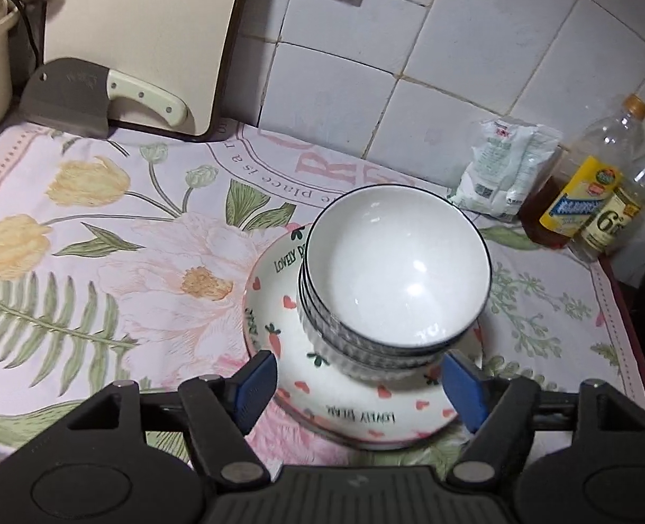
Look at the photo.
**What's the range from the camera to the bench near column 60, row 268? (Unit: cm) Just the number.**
30.1

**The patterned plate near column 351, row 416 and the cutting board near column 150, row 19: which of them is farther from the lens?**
cutting board

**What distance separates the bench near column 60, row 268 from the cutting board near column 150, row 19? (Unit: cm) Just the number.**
27.7

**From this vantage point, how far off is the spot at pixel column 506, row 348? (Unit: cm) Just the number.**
37.4

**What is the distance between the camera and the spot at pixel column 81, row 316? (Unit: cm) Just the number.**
28.2

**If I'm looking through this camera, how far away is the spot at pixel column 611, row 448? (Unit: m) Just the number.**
0.054

